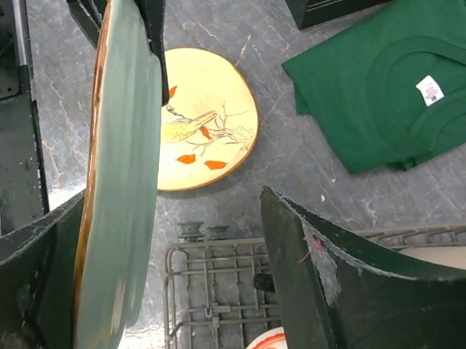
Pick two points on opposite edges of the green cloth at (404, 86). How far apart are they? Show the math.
True size ≈ 20.1 cm
Opposite edges: (370, 18), (438, 154)
Size in pixels = √((438 − 370)² + (154 − 18)²) = 152 px
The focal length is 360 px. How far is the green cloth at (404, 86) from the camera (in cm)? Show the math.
Depth = focal length × true size ÷ size in pixels = 360 × 20.1 ÷ 152 = 47.6 cm
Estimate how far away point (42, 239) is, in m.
0.09
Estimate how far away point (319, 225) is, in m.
0.10
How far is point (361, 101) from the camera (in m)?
0.46
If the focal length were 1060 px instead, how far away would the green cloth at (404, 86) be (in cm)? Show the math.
Depth = focal length × true size ÷ size in pixels = 1060 × 20.1 ÷ 152 = 140.2 cm
